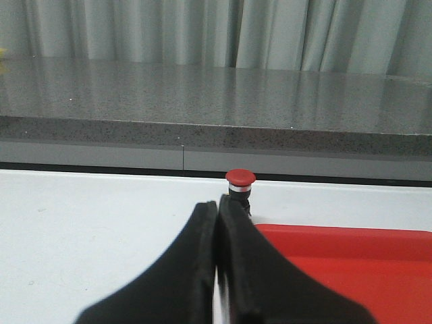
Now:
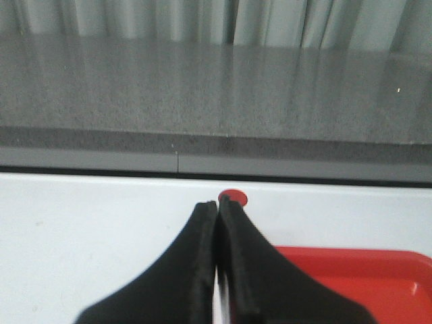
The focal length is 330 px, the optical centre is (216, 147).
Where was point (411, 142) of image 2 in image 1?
[416, 134]
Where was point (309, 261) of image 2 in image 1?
[321, 239]
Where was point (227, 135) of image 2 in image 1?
[233, 126]
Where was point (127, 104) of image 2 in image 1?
[134, 104]
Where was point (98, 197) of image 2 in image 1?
[102, 188]
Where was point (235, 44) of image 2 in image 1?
[238, 67]
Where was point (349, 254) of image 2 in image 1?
[362, 232]
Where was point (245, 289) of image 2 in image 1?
on the gripper
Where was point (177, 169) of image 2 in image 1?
[183, 167]
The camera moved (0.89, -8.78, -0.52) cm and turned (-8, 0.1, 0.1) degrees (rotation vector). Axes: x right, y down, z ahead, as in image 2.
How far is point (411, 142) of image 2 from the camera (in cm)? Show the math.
In image 1: (416, 134)
Lens distortion: small
Without the rotation = (416, 134) rotated by (8, -0.1, -0.1) degrees = (418, 87)
Shift in y = 87 - 142 = -55 px
Pixels from centre = 87 - 147 = -60 px
Depth = (focal length · move down - pixels from centre · move ahead) / shift = (330 · (-8.78) - (-60) · (-0.52)) / (-55) = (-2897.4 - 31.2) / (-55) = -2928.6 / (-55) = 53.2 cm
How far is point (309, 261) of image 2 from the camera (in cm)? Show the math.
In image 1: (321, 239)
Lens distortion: small
Without the rotation = (321, 239) rotated by (8, -0.1, -0.1) degrees = (318, 191)
Shift in y = 191 - 261 = -70 px
Pixels from centre = 191 - 147 = 44 px
Depth = (focal length · move down - pixels from centre · move ahead) / shift = (330 · (-8.78) - 44 · (-0.52)) / (-70) = (-2897.4 - (-22.88)) / (-70) = -2874.52 / (-70) = 41.1 cm
